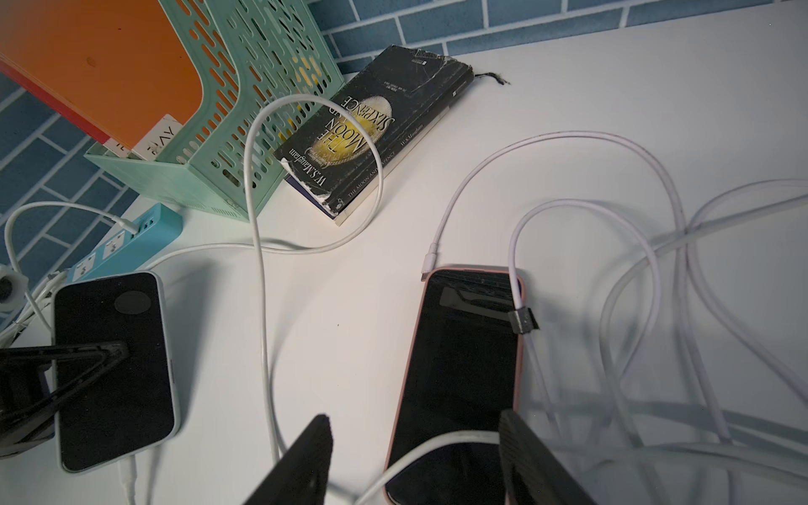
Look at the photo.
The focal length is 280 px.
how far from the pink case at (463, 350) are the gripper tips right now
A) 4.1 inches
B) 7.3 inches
A
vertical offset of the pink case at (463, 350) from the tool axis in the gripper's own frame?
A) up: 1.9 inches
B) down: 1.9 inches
B
